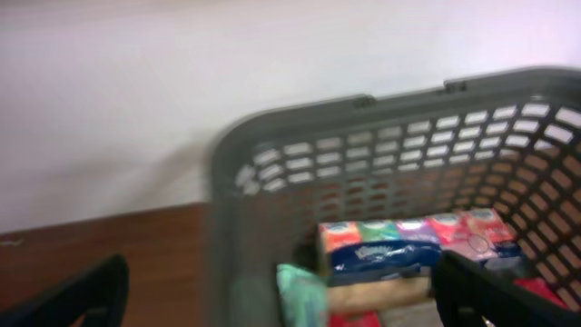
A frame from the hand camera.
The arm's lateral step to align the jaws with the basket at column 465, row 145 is 8.7 in to the right.
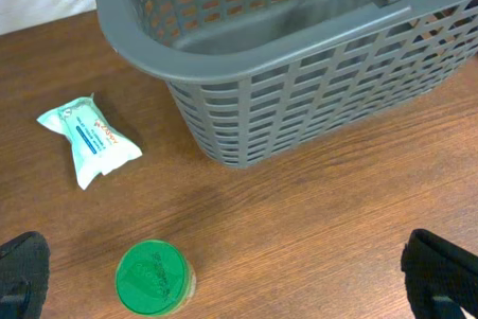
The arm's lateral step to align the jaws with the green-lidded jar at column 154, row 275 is 3.0 in to the left.
